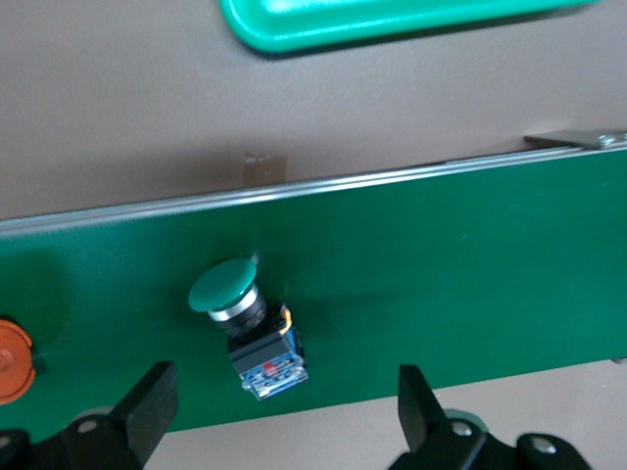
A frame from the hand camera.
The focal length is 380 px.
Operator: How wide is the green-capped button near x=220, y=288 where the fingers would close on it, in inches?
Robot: 1.5
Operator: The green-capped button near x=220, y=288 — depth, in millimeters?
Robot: 200
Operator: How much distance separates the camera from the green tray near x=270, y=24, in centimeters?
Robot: 22.2
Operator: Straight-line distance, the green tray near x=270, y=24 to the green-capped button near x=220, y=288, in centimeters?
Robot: 15.6
